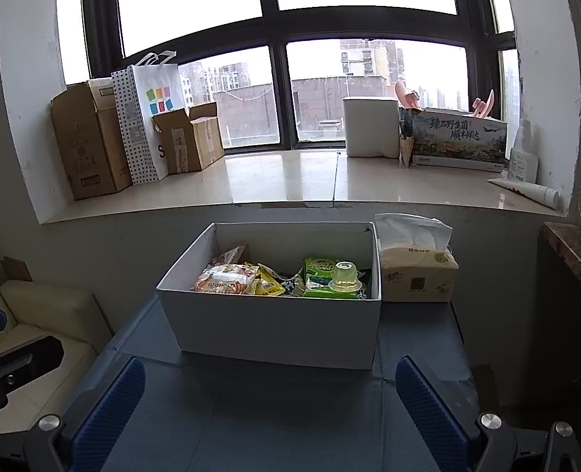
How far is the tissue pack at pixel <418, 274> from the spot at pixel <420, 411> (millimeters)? That's roughly 402mm.
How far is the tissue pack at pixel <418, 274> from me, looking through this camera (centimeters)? About 45.1cm from the camera.
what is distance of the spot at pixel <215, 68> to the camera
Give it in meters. 1.013m.
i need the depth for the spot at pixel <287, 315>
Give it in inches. 13.6in.
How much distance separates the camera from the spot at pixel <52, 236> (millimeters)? Around 753mm.
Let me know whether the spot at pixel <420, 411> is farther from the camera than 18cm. No.
